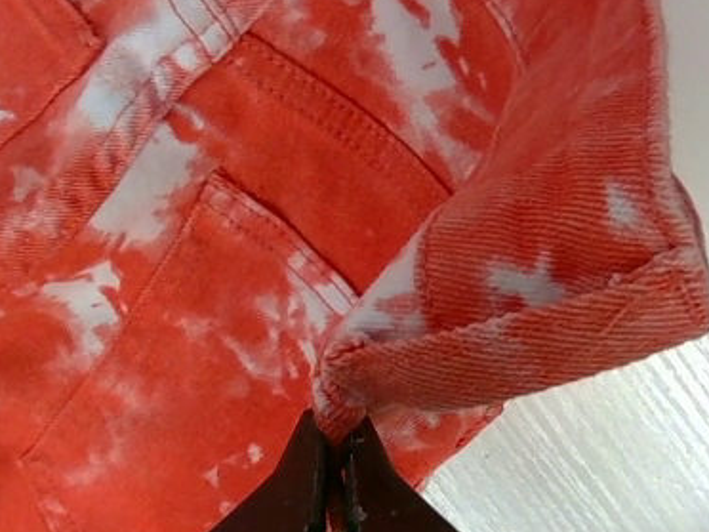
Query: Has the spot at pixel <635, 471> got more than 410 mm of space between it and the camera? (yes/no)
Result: no
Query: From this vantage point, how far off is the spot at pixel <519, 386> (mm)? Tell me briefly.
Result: About 130 mm from the camera.
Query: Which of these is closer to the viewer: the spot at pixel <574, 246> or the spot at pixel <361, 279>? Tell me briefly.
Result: Looks like the spot at pixel <574, 246>.
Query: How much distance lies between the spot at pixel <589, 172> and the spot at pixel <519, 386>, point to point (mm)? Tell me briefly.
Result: approx 39 mm
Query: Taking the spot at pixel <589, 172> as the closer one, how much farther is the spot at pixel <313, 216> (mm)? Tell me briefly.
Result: by 84 mm
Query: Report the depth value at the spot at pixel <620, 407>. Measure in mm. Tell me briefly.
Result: It's about 215 mm away.
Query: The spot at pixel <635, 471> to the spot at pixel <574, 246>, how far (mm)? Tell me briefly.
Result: The distance is about 120 mm.
